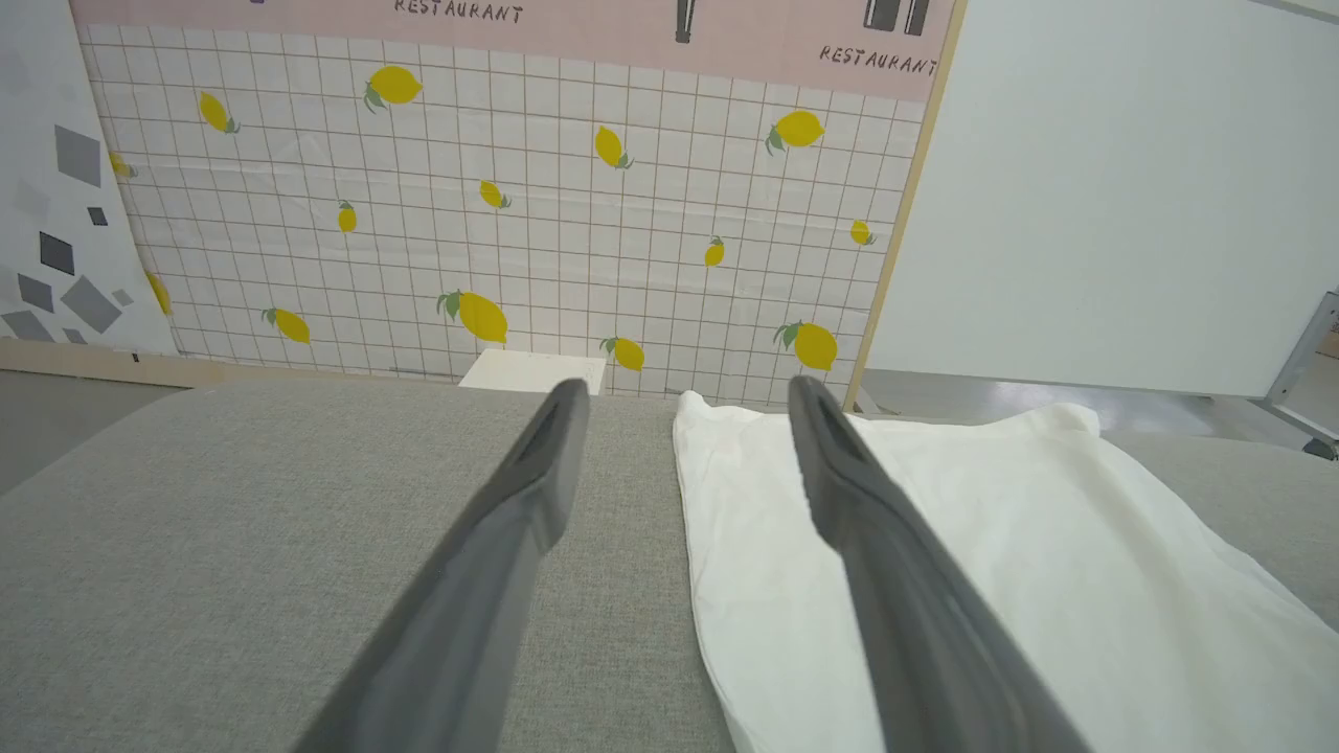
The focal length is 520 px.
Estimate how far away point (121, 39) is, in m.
0.696
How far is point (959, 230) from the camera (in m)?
0.989
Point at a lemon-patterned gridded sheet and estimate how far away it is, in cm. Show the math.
Pixel: (411, 205)
Endpoints: (121, 184), (885, 252)
Size in pixels = sqrt((885 - 121)^2 + (252 - 184)^2) = 767 px
True size ≈ 125.8 cm
Depth = focal length * true size / size in pixels = 520 * 125.8 / 767 = 85.3 cm
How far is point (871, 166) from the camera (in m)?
0.799
